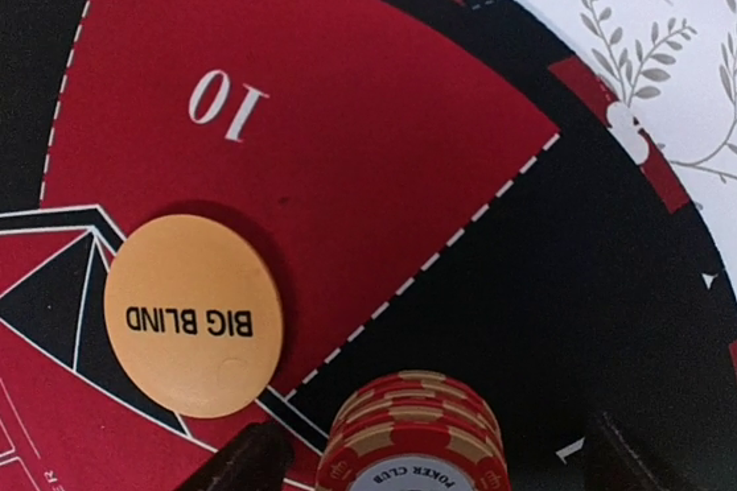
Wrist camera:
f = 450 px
For the fingers to point right at the orange BIG BLIND button, the wrist-cam view says move up.
Projected onto the approach axis, the distance from the fingertips to the orange BIG BLIND button comes to 14 millimeters.
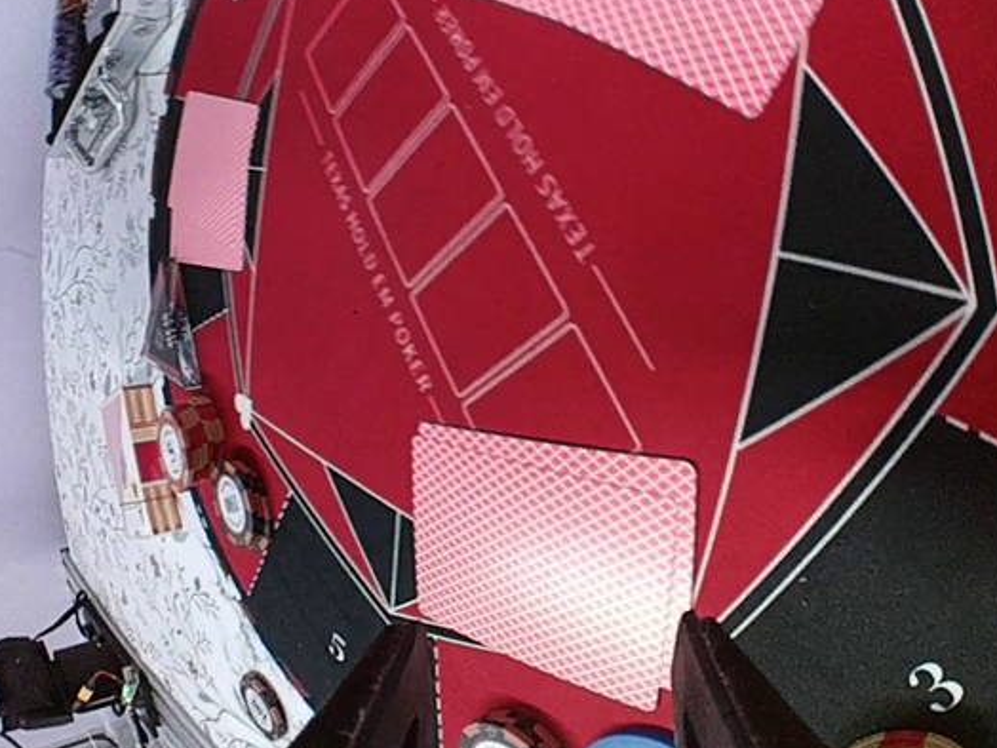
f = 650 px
For the fingers to point right at the all-in triangle near [847, 216], the wrist-cam view says move up.
Projected onto the approach axis, the distance from the fingertips to the all-in triangle near [847, 216] comes to 53 millimeters.
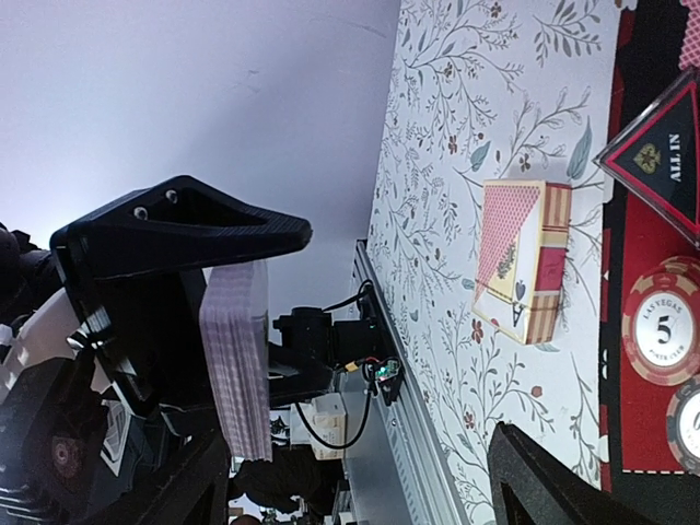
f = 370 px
For the fingers to point right at the chip near [662, 305], the wrist-cam view says move up.
Projected onto the approach axis, the distance from the fingertips to the chip near [662, 305] comes to 19 millimeters.
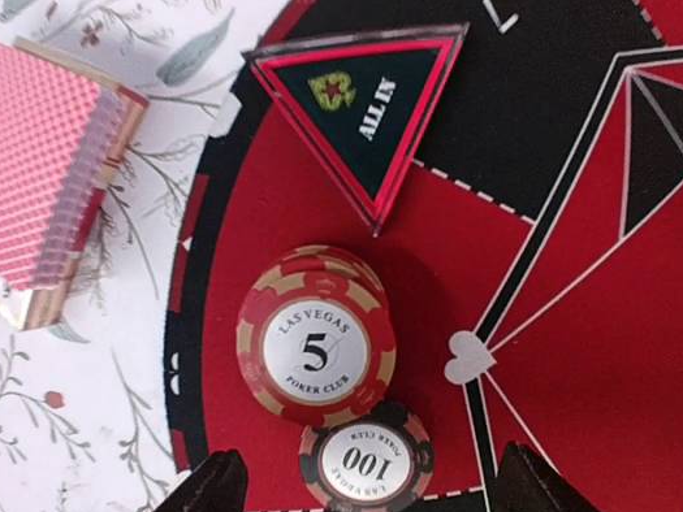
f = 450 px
For the fingers to point right at the pink diamond-backed playing card, the wrist-cam view says move up.
Projected onto the approach axis, the distance from the fingertips to the pink diamond-backed playing card comes to 43 millimeters.
